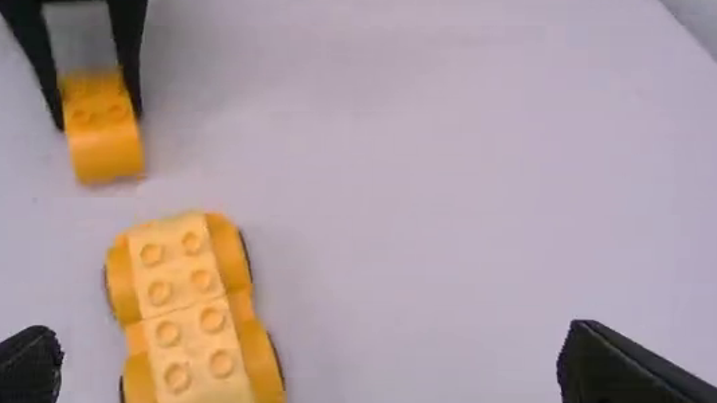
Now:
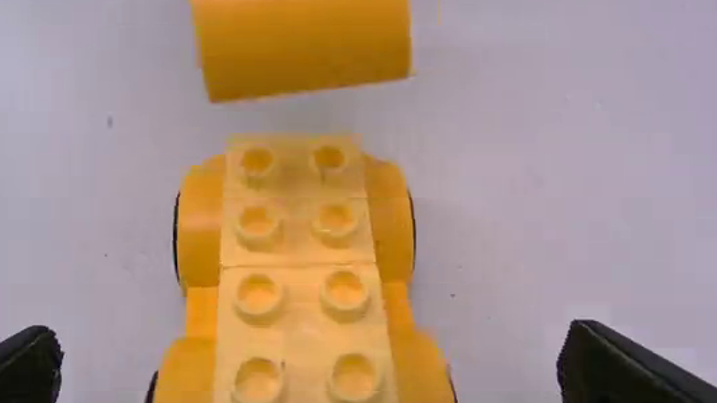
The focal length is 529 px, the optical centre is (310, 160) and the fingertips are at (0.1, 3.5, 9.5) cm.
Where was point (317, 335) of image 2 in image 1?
[200, 345]
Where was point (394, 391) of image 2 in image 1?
[241, 363]
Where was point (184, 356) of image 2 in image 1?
[135, 365]
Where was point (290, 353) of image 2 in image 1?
[188, 357]
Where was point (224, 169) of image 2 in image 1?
[130, 256]
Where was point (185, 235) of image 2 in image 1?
[115, 292]
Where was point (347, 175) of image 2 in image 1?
[201, 248]
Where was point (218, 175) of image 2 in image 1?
[126, 255]
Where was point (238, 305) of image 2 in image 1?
[157, 340]
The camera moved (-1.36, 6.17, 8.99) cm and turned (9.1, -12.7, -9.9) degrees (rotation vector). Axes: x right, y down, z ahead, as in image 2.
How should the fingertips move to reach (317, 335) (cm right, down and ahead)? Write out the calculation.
Match in image 1: (200, 345)
Lens distortion: small
Without the rotation = (200, 345) rotated by (-9.1, 12.7, 9.9) degrees = (276, 426)
Disparity in y = 426 - 335 = 91 px
Pixels from centre = 426 - 160 = 266 px
Depth = (focal length * move down - pixels from centre * move ahead) / disparity = (529 * 6.17 - 266 * 8.99) / 91 = (3263.93 - 2391.34) / 91 = 872.59 / 91 = 9.6 cm
Right of the camera = (x - centre x) * depth / focal length = (317 - 310) * 9.6 / 529 = 0.1 cm
Down from the camera = (y - centre y) * depth / focal length = (335 - 160) * 9.6 / 529 = 3.2 cm
Offset = (right, down, depth) - fingertips = (0.1, 3.2, 9.6) - (0.1, 3.5, 9.5) = (0.0, -0.3, 0.1) cm
Between the fingers? yes
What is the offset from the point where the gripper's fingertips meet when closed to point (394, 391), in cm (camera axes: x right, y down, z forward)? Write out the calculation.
Match in image 1: (241, 363)
Lens distortion: small
Without the rotation = (241, 363) rotated by (-9.1, 12.7, 9.9) degrees = (314, 457)
Disparity in x = 314 - 394 = -80 px
Pixels from centre = 314 - 310 = 4 px
Depth = (focal length * move right - pixels from centre * move ahead) / disparity = (529 * (-1.36) - 4 * 8.99) / (-80) = (-719.44 - 35.96) / (-80) = -755.4 / (-80) = 9.4 cm
Right of the camera = (x - centre x) * depth / focal length = (394 - 310) * 9.4 / 529 = 1.5 cm
Down from the camera = (y - centre y) * depth / focal length = (391 - 160) * 9.4 / 529 = 4.1 cm
Offset = (right, down, depth) - fingertips = (1.5, 4.1, 9.4) - (0.1, 3.5, 9.5) = (1.4, 0.6, -0.1) cm
Between the fingers? yes
